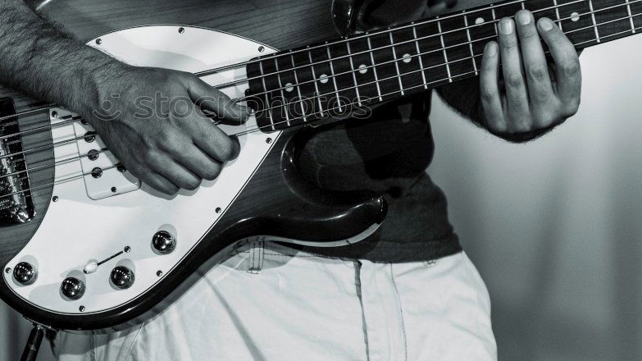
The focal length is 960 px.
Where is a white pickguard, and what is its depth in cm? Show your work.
Pixel: (133, 207)
Edge pixels: (56, 311), (231, 35)
Apparent span = √((231 − 56)² + (311 − 35)²) = 327 px
Physical span ≈ 27.9 cm
Distance from the camera = focal length × physical span / apparent span = 960 × 27.9 / 327 = 81.9 cm
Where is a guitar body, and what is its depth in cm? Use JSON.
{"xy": [97, 194], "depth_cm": 82.9}
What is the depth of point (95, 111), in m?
0.795
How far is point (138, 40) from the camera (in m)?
0.839
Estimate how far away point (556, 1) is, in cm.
78.8
